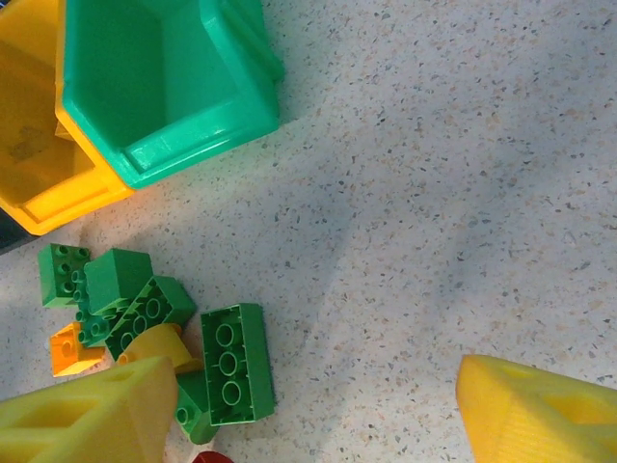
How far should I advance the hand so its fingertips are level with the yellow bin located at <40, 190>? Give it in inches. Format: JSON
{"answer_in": 9.2}
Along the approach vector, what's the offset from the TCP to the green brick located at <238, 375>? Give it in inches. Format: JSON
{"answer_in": 3.5}
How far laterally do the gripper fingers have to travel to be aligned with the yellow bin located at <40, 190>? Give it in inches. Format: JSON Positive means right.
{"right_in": -9.2}
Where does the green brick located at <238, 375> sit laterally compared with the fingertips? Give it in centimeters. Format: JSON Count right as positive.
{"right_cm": -4.3}
